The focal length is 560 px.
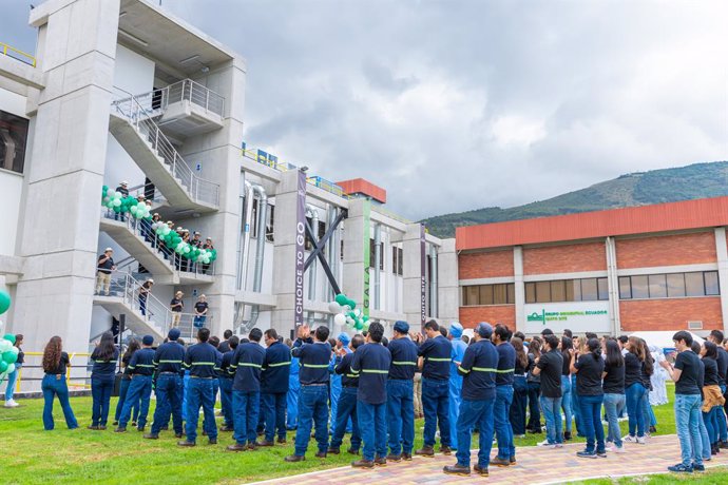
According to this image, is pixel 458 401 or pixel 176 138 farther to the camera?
pixel 176 138

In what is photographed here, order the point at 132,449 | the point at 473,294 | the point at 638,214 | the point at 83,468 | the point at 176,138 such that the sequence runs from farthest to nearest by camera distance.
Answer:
the point at 473,294, the point at 638,214, the point at 176,138, the point at 132,449, the point at 83,468

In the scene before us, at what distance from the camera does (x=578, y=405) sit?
8977 millimetres

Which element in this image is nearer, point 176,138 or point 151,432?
point 151,432

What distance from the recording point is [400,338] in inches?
337

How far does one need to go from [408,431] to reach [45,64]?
1864cm

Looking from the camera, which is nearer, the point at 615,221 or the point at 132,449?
the point at 132,449

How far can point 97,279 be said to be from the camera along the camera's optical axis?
60.5ft

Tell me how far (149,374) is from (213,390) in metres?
1.76

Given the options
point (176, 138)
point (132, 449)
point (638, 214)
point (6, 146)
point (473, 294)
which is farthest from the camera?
point (473, 294)

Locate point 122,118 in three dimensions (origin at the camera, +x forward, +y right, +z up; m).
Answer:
(19.52, -8.33, 4.28)

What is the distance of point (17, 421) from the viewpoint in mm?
11383

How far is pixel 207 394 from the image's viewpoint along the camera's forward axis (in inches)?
366

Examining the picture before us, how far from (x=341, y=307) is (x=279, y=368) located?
10.7m

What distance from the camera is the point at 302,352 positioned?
8.46 metres

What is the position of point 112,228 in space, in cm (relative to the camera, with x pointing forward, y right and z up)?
(1898, -846, 48)

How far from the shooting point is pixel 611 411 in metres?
9.09

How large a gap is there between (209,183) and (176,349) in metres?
14.5

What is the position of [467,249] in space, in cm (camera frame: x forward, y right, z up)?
(3969, 730, -48)

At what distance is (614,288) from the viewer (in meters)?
33.8

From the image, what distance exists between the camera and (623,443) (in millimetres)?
9852

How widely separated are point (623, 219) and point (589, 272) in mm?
3793

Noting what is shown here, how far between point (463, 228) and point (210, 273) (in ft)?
69.8
